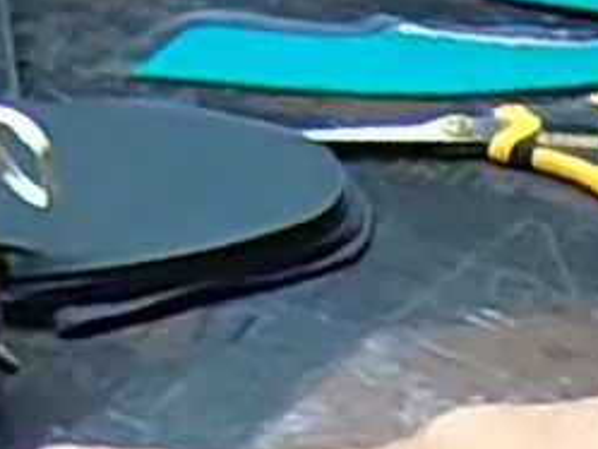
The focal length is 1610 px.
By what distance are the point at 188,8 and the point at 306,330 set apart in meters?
0.23

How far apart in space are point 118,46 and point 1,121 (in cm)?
22.0

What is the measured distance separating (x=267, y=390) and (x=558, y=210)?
0.14m

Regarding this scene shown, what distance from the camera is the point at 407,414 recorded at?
1.503 ft

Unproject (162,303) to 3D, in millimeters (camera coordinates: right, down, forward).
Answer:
(-44, 26, 531)

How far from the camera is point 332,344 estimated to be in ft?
1.71

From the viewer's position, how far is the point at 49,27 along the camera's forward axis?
27.23 inches

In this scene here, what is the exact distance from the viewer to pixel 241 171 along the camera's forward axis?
59.4 cm

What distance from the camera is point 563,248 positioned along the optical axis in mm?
556

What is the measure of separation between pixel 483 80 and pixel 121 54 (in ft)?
0.49

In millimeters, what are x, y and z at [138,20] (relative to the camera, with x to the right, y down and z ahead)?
(-69, -88, 707)

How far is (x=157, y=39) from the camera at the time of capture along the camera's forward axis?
2.256 feet

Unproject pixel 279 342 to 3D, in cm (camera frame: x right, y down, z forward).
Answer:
(-0.6, 3.8, 52.1)

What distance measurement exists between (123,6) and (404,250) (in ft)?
0.72

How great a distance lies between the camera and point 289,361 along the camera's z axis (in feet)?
1.69

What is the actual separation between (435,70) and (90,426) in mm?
244

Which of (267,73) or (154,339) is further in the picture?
(267,73)

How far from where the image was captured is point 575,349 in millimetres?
482

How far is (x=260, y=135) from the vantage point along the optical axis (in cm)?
59.7

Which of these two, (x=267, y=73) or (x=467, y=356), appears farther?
(x=267, y=73)
